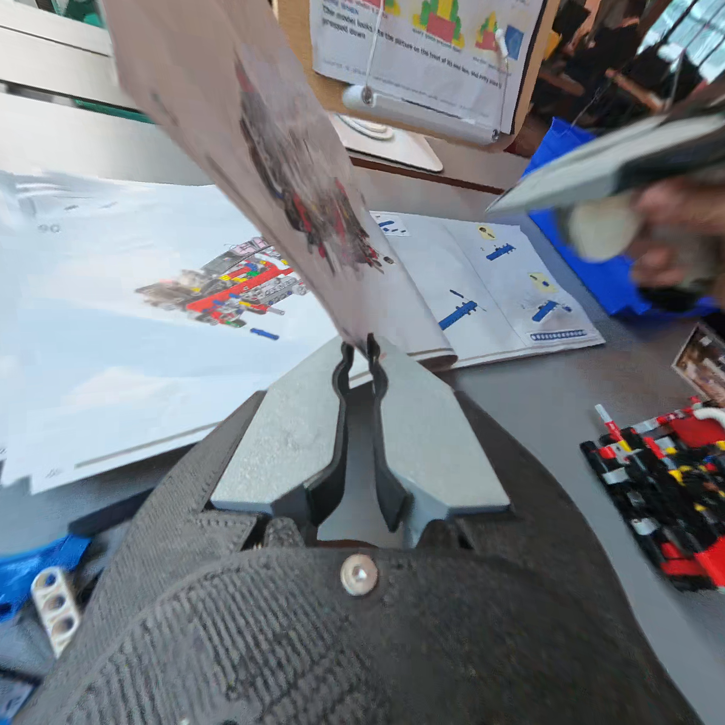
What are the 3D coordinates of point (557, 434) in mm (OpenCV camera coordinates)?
(159, 58, 247)

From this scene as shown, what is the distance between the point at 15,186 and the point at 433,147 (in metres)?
0.504

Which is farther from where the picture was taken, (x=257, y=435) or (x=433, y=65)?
(x=433, y=65)

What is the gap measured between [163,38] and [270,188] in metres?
0.035

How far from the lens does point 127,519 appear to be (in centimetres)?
12.6

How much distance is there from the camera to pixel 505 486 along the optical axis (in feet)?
0.222

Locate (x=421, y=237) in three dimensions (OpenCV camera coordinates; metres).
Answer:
(0.063, -0.133, 0.325)

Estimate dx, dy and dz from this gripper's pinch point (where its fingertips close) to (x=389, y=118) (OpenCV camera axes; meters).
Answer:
(0.027, -0.233, 0.157)

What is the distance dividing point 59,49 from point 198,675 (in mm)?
488

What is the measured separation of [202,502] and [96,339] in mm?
134

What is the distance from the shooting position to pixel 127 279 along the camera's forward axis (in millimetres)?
171

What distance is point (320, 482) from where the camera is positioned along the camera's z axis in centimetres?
6.9

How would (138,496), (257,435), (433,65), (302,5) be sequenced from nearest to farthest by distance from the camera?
(257,435) → (138,496) → (302,5) → (433,65)

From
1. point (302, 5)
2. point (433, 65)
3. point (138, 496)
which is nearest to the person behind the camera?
point (138, 496)

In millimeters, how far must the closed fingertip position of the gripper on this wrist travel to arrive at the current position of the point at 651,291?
226

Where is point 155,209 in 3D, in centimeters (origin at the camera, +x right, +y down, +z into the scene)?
(-13.8, -10.2, 20.3)

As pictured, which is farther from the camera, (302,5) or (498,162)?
(498,162)

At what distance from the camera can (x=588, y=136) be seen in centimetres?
45.3

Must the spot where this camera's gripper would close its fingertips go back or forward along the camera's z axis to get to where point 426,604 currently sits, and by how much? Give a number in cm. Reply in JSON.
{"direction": "back", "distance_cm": 10.6}

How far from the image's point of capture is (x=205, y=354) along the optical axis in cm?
15.8

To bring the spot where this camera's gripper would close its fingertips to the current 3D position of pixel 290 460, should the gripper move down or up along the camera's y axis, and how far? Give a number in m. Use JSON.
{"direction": "down", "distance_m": 0.039}

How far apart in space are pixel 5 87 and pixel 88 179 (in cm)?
14.1

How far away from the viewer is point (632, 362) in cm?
35.2

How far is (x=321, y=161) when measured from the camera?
0.149 metres

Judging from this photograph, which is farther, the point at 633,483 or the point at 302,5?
the point at 302,5

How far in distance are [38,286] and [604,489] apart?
38.6 cm

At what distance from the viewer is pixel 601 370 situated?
0.321m
